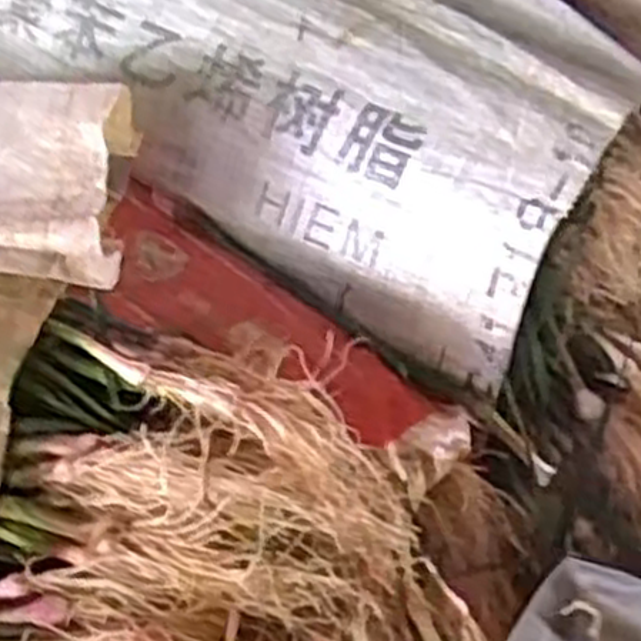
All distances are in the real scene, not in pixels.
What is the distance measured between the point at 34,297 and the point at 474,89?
29.8 cm

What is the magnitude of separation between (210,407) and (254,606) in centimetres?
9.2

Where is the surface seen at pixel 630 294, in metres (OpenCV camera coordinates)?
(0.207, -0.017, 0.720)

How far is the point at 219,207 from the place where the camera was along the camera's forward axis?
0.70 m

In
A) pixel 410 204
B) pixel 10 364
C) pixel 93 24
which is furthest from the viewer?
pixel 93 24

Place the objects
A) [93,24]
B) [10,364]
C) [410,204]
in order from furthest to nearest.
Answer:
1. [93,24]
2. [410,204]
3. [10,364]

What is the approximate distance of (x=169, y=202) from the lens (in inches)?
27.73

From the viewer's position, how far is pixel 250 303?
0.65 metres

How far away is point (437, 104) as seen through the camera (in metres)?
0.65

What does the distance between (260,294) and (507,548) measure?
0.715 ft

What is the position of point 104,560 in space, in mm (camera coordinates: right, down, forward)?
(-96, 107, 493)

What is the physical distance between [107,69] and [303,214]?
17.7cm

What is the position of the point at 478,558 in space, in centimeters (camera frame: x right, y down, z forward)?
(9.6, 14.4, 66.7)

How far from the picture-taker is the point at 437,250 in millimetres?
637

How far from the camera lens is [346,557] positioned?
1.724 feet

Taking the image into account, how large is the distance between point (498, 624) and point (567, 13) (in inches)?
16.97

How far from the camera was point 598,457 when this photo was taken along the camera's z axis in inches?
28.30

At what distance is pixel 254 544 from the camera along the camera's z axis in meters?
0.50

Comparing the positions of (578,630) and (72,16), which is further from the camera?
(72,16)

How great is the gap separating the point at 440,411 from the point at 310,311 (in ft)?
0.32

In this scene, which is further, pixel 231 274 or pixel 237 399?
pixel 231 274

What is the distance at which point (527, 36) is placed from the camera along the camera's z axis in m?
0.77

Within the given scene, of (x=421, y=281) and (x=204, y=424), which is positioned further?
(x=421, y=281)
